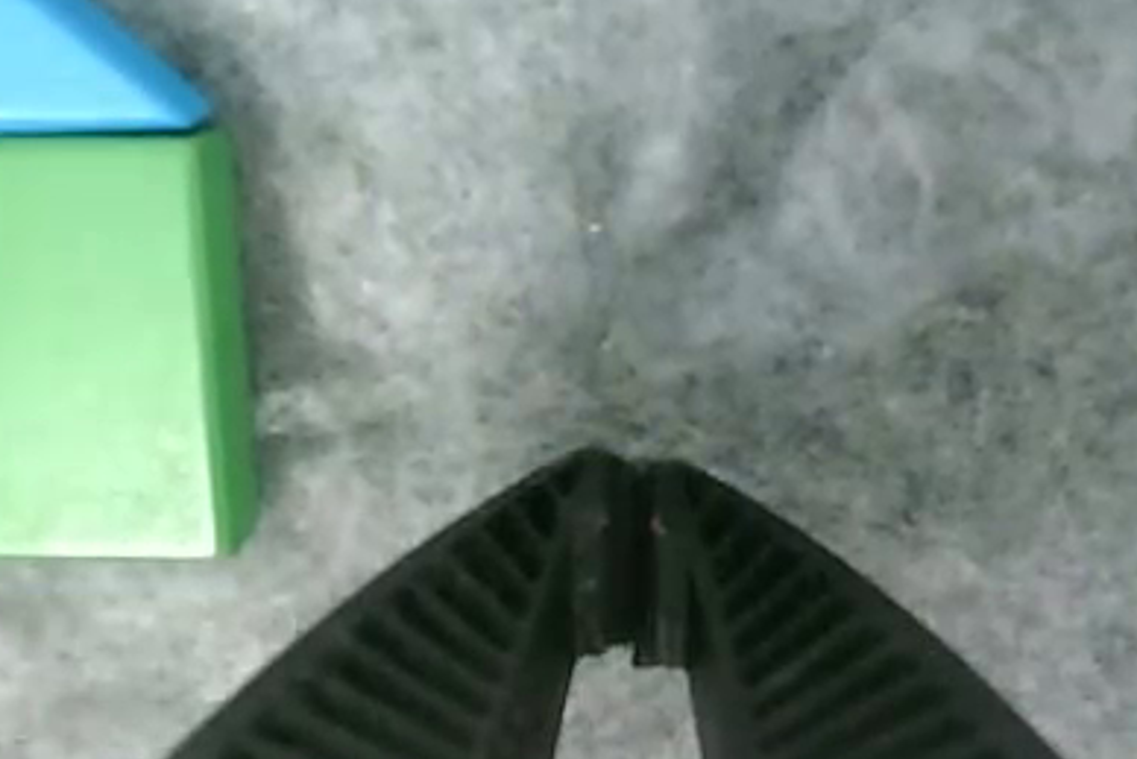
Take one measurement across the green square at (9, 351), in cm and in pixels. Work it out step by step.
Physical size ~ 3.4 cm
Edge pixels: (4, 139), (15, 552)
Apparent size = sqrt((15 - 4)**2 + (552 - 139)**2) = 413 px
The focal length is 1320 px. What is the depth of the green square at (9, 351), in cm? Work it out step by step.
Depth = focal length * physical size / apparent size = 1320 * 3.4 / 413 = 10.9 cm
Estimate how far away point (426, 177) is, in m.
0.112
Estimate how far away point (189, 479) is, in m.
0.108
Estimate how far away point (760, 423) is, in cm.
11.7
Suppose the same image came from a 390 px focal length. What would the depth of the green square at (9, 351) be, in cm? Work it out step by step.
Depth = focal length * physical size / apparent size = 390 * 3.4 / 413 = 3.2 cm
